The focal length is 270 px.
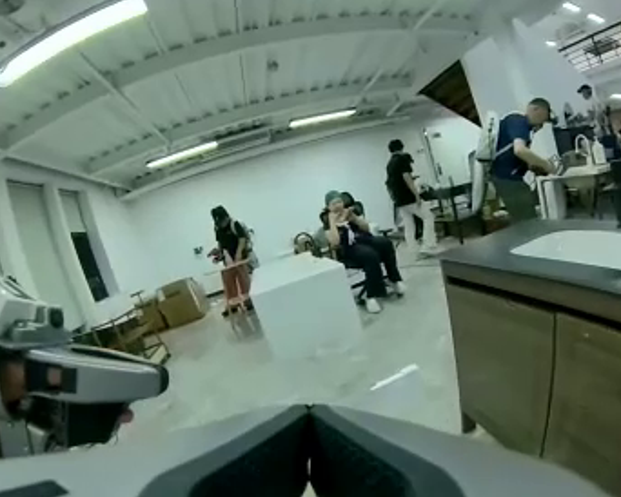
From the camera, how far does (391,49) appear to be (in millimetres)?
3236

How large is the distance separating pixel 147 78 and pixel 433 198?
4.029 meters

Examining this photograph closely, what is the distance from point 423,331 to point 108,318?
266.9 centimetres

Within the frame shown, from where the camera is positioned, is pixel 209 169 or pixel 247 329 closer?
pixel 247 329

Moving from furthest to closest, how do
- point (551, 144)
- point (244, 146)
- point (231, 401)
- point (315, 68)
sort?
point (244, 146), point (315, 68), point (551, 144), point (231, 401)

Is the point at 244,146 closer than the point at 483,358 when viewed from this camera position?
No

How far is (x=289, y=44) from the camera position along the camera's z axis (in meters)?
2.676

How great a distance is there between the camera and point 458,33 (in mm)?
2771

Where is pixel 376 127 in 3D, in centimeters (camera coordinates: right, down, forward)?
(119.7, -222.0, 479.0)

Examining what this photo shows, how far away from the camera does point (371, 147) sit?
188.92 inches

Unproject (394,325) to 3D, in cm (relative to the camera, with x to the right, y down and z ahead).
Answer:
(66.5, 60.1, 204.7)

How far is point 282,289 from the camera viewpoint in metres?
1.985

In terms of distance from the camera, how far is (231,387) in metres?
1.810

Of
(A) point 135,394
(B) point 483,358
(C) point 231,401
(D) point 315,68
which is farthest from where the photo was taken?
(D) point 315,68

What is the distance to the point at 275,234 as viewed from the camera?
15.231ft

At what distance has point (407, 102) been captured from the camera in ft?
15.680

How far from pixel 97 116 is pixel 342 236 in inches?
121.64

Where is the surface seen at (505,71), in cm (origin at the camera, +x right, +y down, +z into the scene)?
(232.1, -218.5, 262.2)

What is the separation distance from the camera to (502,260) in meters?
0.596

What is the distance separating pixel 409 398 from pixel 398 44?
13.130ft

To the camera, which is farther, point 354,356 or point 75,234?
point 75,234

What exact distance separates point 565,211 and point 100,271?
20.689 feet

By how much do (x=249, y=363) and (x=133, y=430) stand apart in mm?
1015
